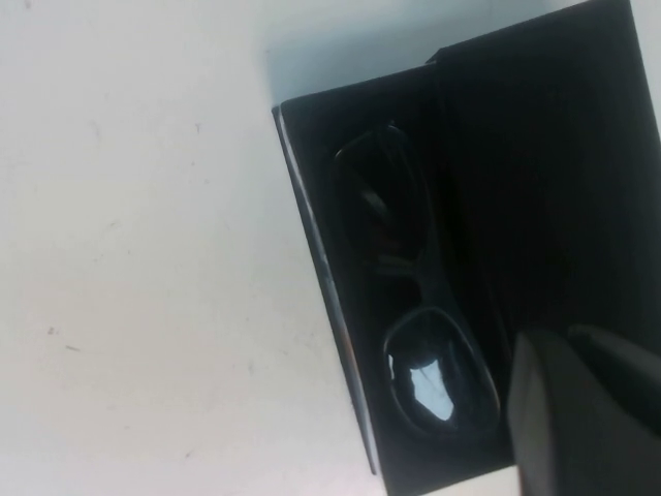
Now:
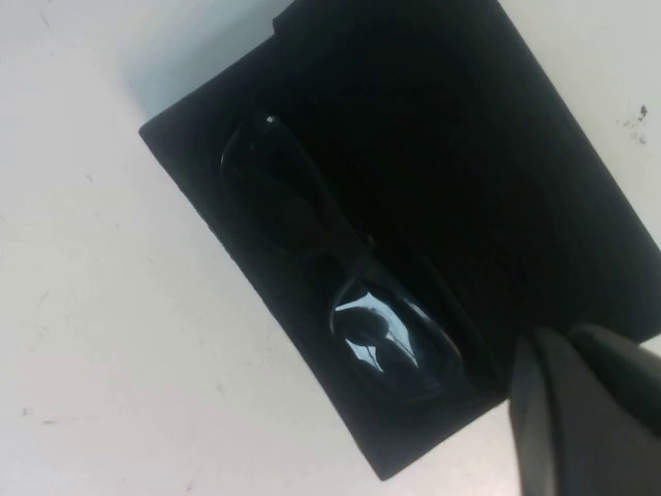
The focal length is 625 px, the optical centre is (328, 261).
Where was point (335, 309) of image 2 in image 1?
[395, 330]
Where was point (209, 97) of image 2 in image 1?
[354, 97]
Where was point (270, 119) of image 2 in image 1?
[401, 136]
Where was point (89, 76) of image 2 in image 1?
[228, 32]
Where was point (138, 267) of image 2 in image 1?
[212, 227]
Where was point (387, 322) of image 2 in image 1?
[443, 358]
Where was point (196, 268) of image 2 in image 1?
[267, 246]
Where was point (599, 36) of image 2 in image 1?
out of view
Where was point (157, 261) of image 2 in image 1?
[232, 228]
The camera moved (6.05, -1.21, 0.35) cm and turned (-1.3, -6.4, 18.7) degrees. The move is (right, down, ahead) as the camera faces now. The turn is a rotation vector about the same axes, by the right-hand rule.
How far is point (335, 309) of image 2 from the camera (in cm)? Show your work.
Same point in image 1: (395, 330)
Lens distortion: small
Corrected for the turn = (395, 330) rotated by (1.3, 6.4, -18.7) degrees = (482, 280)
Disparity in x = 482 − 335 = 147 px
Pixels from centre = 482 − 328 = 154 px
Depth = (focal length × move right − pixels from centre × move ahead) / disparity = (625 × 6.05 − 154 × 0.35) / 147 = (3781.25 − 53.9) / 147 = 3727.35 / 147 = 25.4 cm
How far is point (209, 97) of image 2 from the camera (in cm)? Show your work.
Same point in image 1: (354, 97)
Lens distortion: small
Corrected for the turn = (354, 97) rotated by (1.3, 6.4, -18.7) degrees = (366, 70)
Disparity in x = 366 − 209 = 157 px
Pixels from centre = 366 − 328 = 38 px
Depth = (focal length × move right − pixels from centre × move ahead) / disparity = (625 × 6.05 − 38 × 0.35) / 157 = (3781.25 − 13.3) / 157 = 3767.95 / 157 = 24.0 cm
